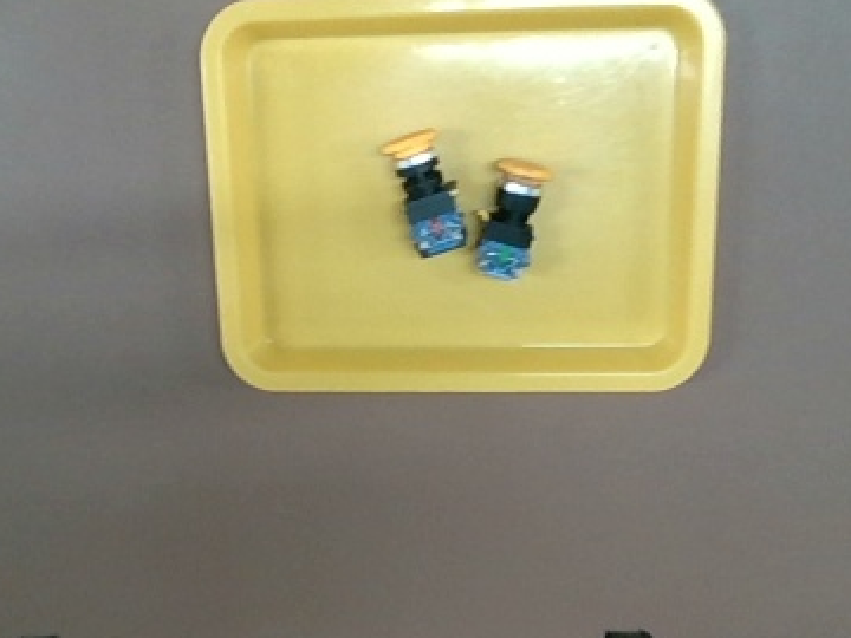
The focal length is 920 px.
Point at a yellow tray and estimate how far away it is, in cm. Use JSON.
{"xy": [592, 83], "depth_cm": 60.4}
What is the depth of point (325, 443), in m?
0.682
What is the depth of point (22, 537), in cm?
72.8
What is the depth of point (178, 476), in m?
0.701
